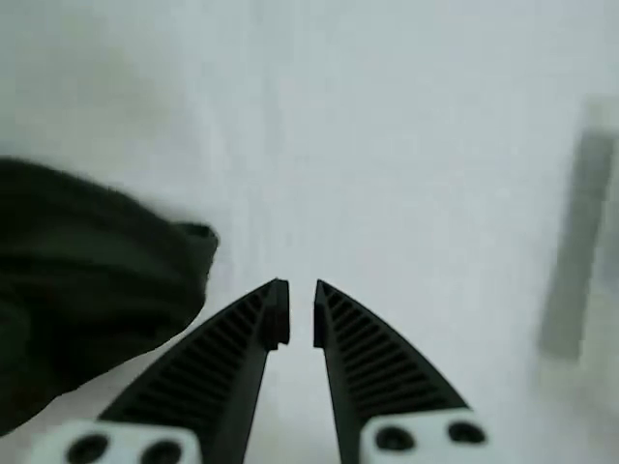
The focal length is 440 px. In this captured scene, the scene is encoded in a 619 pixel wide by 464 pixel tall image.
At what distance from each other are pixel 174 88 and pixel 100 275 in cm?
9.4

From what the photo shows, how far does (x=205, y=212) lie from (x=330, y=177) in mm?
61

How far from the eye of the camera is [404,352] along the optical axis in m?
0.097

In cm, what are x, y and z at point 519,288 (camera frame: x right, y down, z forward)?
(10.6, 2.8, 22.1)

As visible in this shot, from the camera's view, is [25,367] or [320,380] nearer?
[25,367]

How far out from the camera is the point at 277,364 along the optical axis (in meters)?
0.237

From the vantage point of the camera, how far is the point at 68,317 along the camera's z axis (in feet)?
0.693

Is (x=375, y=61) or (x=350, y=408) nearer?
(x=350, y=408)

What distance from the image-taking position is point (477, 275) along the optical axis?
21.9 centimetres

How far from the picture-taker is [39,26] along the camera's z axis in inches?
7.12

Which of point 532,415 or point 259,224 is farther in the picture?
point 532,415

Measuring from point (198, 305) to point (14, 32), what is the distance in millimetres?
142

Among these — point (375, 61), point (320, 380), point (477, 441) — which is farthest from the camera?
point (320, 380)

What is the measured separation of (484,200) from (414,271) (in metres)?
0.047

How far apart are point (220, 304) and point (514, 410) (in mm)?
175

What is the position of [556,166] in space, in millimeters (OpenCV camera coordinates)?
(113, -30, 200)

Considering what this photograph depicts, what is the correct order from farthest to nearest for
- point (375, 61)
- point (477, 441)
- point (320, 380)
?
point (320, 380) → point (375, 61) → point (477, 441)

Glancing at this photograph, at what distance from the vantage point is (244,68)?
0.186 metres

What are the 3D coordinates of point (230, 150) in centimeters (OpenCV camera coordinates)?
(-3.5, -3.7, 19.8)

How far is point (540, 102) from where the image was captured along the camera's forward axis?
7.49 inches

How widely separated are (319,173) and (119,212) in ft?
0.306

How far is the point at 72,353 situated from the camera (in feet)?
0.713

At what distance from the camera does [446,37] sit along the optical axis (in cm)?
18.1
